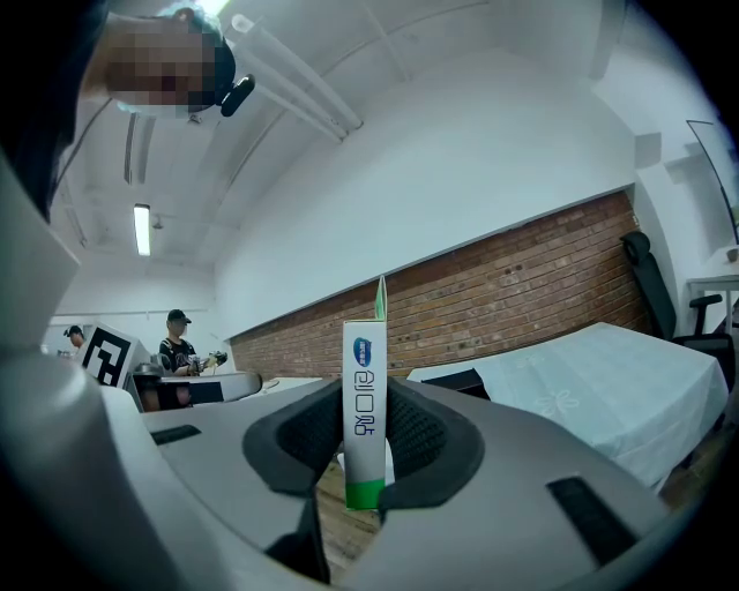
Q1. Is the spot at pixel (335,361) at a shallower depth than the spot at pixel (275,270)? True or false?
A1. True.

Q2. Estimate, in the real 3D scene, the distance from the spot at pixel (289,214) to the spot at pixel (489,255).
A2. 1.78 m.

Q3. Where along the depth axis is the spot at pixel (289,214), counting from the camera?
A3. 1.61 m.

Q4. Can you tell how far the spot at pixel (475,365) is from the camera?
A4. 0.84 m.

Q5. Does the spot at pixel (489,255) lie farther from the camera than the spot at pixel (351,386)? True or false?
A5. True.

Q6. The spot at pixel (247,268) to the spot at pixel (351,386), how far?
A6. 2.58 m.

